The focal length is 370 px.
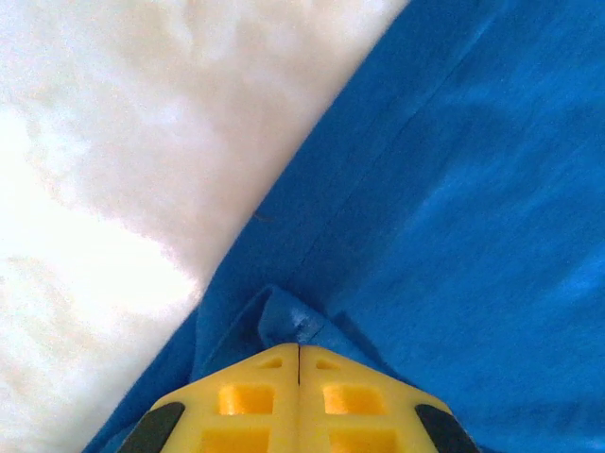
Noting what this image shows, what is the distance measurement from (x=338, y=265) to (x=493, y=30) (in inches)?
2.66

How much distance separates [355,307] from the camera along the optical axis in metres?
0.104

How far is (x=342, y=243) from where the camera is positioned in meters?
0.098

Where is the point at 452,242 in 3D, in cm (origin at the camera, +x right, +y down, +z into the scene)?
(4.2, 0.3, 10.1)

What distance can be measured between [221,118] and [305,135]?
21 millimetres

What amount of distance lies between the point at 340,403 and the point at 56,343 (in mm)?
87

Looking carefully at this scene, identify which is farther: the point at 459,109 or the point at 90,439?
the point at 90,439

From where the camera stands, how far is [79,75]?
8.5cm

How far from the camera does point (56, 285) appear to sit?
10.2 cm

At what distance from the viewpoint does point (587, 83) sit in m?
0.090

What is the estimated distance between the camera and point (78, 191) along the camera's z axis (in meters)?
0.094

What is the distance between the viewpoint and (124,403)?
4.47 inches

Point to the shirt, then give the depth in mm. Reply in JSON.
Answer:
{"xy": [454, 189], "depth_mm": 94}

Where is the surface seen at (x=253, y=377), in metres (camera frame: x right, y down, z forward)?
(-0.008, 0.029, 0.074)

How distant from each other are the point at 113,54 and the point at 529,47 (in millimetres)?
97

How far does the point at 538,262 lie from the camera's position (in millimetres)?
105

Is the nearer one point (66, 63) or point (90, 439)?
point (66, 63)
